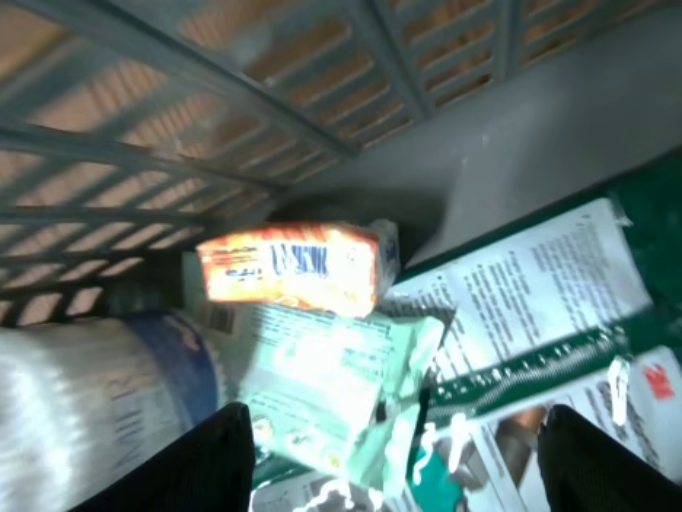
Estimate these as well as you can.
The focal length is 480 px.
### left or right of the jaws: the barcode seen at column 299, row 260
left

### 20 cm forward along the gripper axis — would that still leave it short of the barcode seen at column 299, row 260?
No.

